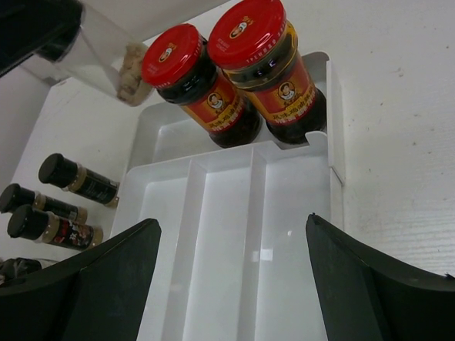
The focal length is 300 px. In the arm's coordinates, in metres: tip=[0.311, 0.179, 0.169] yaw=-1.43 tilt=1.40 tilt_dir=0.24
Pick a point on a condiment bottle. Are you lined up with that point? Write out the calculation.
Condiment bottle: pixel (178, 66)
Going straight down, the gripper lands at: (322, 277)
Offset right in the image: about -0.058 m
Offset up in the image: about 0.155 m
Image right, in the arm's axes = (cos(yaw), sin(yaw)) = (cos(-1.43), sin(-1.43)) = (0.140, -0.990)
Image up, in the arm's axes = (-sin(yaw), cos(yaw)) = (0.990, 0.140)
Move = offset right * image right + offset up * image up = -0.058 * (0.140, -0.990) + 0.155 * (0.990, 0.140) = (0.145, 0.079) m
Target = tip + move = (0.311, 0.179) + (0.145, 0.079) = (0.456, 0.258) m
Distance to move = sqrt(0.145^2 + 0.079^2) = 0.165 m
Lined up (within 0.02 m)? 0.165 >= 0.02, so no
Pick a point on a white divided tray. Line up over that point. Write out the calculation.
White divided tray: pixel (253, 188)
Going straight down, the gripper lands at: (322, 277)
Offset right in the image: about -0.048 m
Offset up in the image: about 0.087 m
Image right, in the arm's axes = (cos(yaw), sin(yaw)) = (cos(-1.43), sin(-1.43)) = (0.140, -0.990)
Image up, in the arm's axes = (-sin(yaw), cos(yaw)) = (0.990, 0.140)
Move = offset right * image right + offset up * image up = -0.048 * (0.140, -0.990) + 0.087 * (0.990, 0.140) = (0.079, 0.060) m
Target = tip + move = (0.311, 0.179) + (0.079, 0.060) = (0.390, 0.239) m
Distance to move = sqrt(0.079^2 + 0.060^2) = 0.099 m
Already lined up (within 0.02 m)? 0.099 >= 0.02, so no
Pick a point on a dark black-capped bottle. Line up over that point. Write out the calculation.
Dark black-capped bottle: pixel (33, 224)
Going straight down, the gripper lands at: (322, 277)
Offset right in the image: about -0.304 m
Offset up in the image: about 0.076 m
Image right, in the arm's axes = (cos(yaw), sin(yaw)) = (cos(-1.43), sin(-1.43)) = (0.140, -0.990)
Image up, in the arm's axes = (-sin(yaw), cos(yaw)) = (0.990, 0.140)
Move = offset right * image right + offset up * image up = -0.304 * (0.140, -0.990) + 0.076 * (0.990, 0.140) = (0.033, 0.312) m
Target = tip + move = (0.311, 0.179) + (0.033, 0.312) = (0.344, 0.491) m
Distance to move = sqrt(0.033^2 + 0.312^2) = 0.314 m
Already lined up (within 0.02 m)? 0.314 >= 0.02, so no
